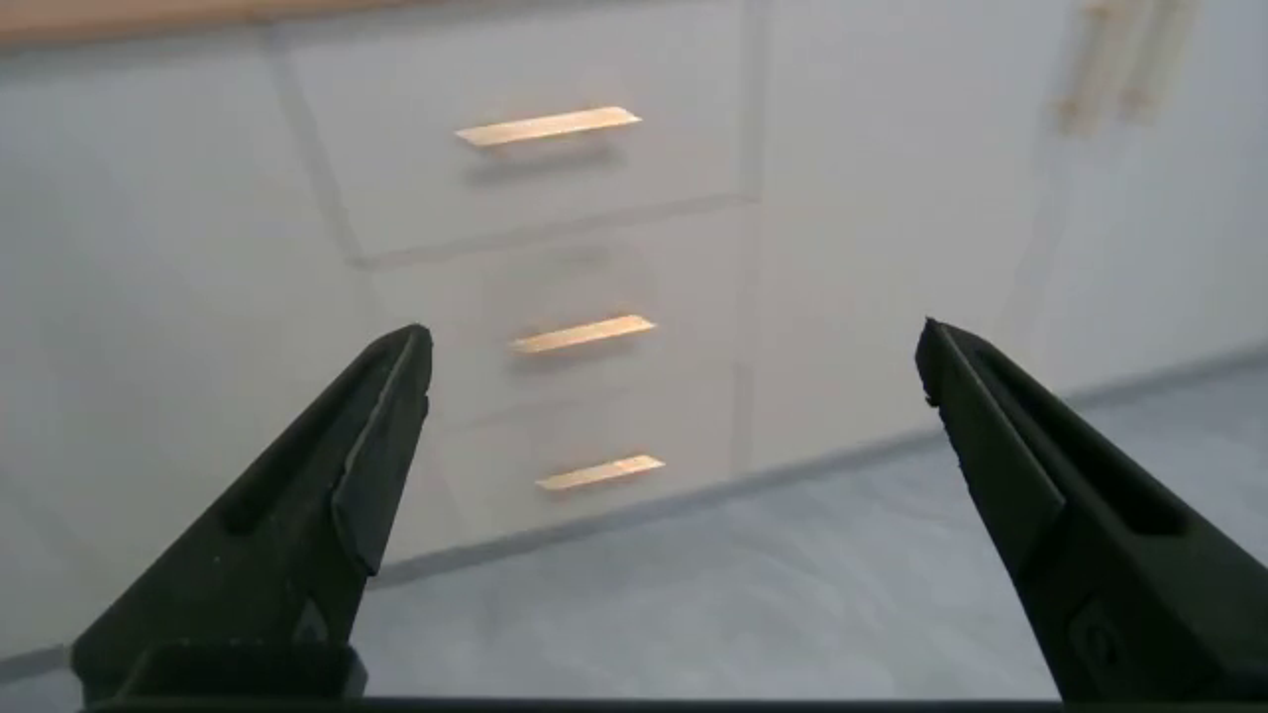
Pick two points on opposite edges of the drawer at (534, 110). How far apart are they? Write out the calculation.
True size: about 37.3 cm
Edge pixels: (320, 140), (740, 83)
Size in pixels = sqrt((740 - 320)^2 + (140 - 83)^2) = 424 px
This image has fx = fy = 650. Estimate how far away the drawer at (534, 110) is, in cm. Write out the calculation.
Distance = focal length * true size / size in pixels = 650 * 37.3 / 424 = 57.2 cm
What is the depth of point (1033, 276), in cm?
87.4
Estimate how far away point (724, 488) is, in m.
1.032
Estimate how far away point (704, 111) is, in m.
0.607
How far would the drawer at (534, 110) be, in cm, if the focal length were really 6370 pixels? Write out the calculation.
Distance = focal length * true size / size in pixels = 6370 * 37.3 / 424 = 560.4 cm
